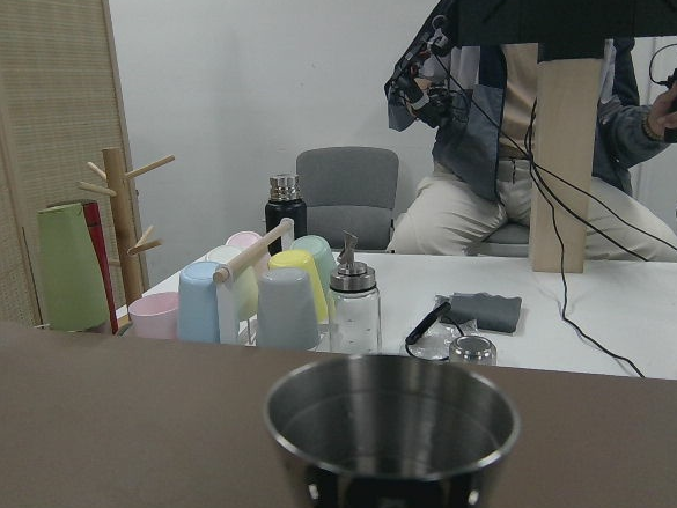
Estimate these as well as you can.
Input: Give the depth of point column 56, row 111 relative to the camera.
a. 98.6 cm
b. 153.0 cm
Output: b
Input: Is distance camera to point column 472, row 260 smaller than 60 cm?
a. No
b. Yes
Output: a
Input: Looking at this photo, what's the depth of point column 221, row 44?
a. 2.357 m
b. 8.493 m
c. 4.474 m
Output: a
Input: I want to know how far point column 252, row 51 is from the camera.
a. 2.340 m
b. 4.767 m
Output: a
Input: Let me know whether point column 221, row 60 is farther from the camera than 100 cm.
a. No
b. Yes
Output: b
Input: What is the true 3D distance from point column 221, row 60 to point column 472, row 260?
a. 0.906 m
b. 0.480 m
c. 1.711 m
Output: c
